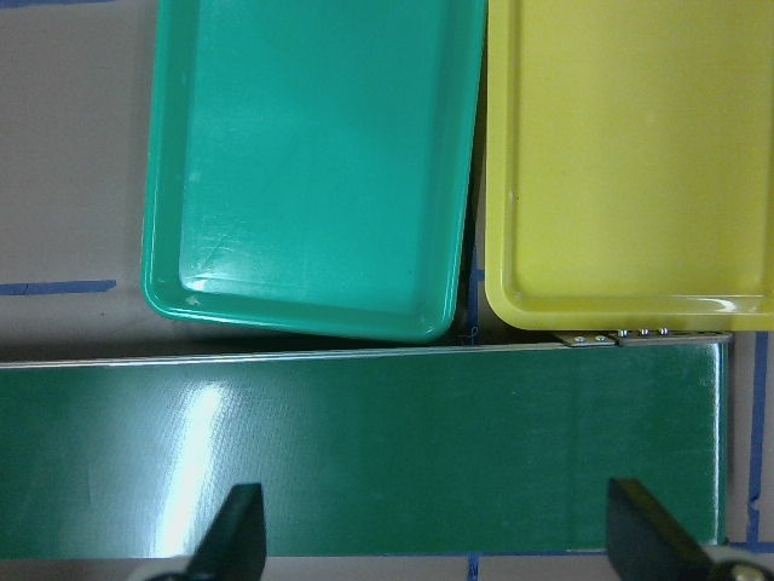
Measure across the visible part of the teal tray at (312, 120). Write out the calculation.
True size ≈ 25.0 cm
Edge pixels: (150, 149), (468, 172)
Apparent size = sqrt((468 - 150)^2 + (172 - 149)^2) = 319 px
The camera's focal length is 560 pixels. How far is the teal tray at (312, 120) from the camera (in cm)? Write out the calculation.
Distance from the camera = focal length * true size / apparent size = 560 * 25.0 / 319 = 43.9 cm
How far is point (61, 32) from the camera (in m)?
0.462
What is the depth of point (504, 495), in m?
0.407
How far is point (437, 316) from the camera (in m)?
0.446
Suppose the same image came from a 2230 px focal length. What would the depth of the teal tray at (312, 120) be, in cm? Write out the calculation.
Distance from the camera = focal length * true size / apparent size = 2230 * 25.0 / 319 = 174.8 cm
